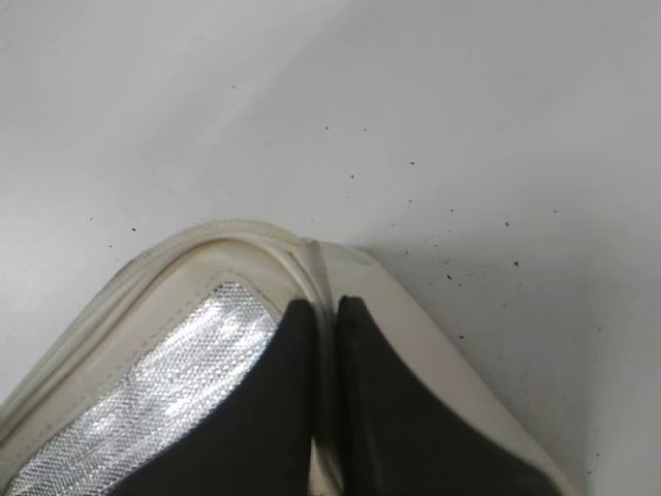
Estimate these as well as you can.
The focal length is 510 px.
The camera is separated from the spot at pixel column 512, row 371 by 23cm.
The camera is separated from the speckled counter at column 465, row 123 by 25cm.
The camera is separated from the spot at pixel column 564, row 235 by 23cm.
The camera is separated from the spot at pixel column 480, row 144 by 25cm.
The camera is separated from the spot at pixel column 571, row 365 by 23cm.
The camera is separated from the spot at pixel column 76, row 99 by 34cm.
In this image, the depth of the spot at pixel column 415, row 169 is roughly 26cm.
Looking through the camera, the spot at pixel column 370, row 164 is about 27cm away.
